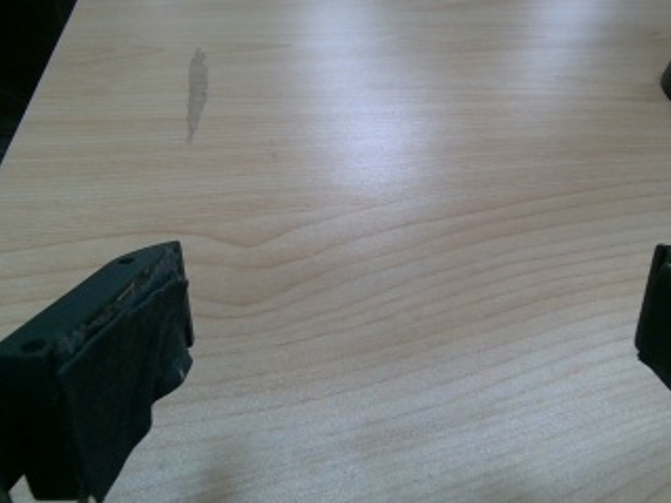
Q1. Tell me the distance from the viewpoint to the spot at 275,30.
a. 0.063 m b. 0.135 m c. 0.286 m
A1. c

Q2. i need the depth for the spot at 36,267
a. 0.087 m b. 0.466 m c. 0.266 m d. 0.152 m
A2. d

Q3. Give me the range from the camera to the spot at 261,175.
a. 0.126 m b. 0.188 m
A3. b

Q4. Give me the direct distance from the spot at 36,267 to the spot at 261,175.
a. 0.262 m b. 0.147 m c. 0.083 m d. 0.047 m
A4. c

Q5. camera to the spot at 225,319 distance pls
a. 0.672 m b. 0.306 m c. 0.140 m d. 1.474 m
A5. c

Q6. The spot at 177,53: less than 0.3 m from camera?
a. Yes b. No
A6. a

